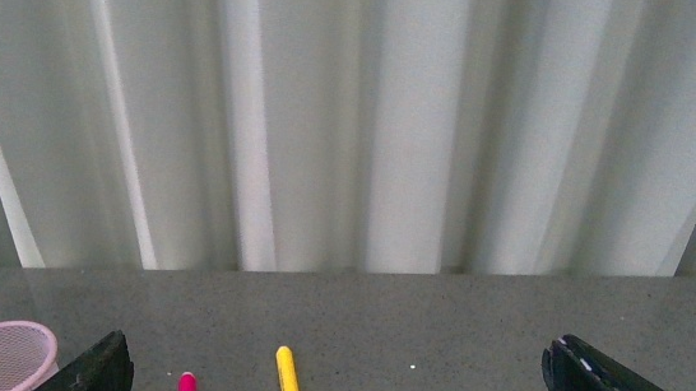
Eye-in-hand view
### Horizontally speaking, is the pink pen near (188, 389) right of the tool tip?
Nope

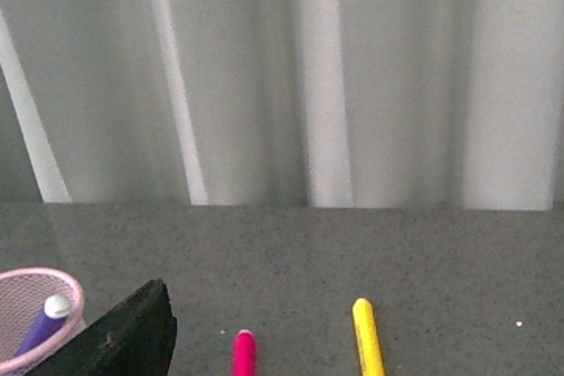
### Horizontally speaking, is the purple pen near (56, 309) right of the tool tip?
Nope

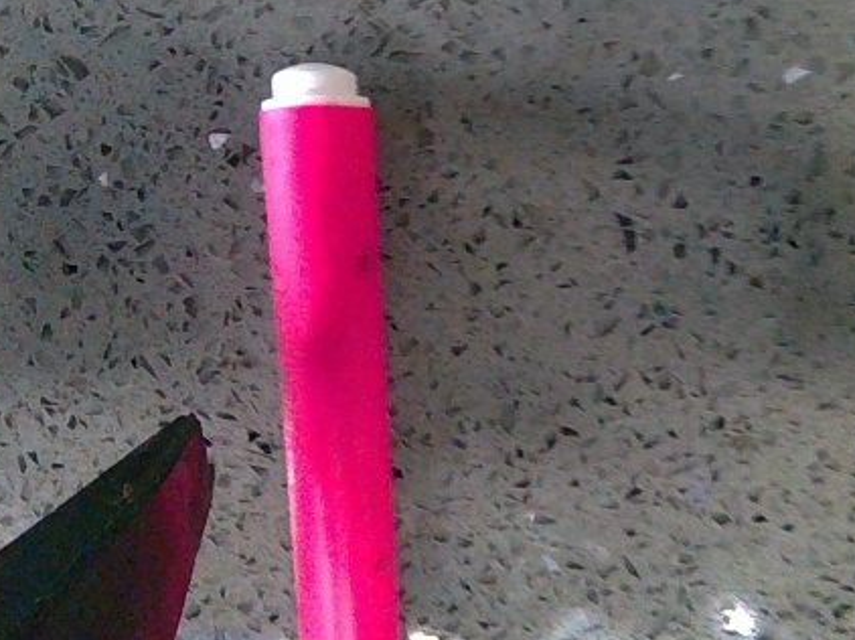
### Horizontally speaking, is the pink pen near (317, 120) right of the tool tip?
Nope

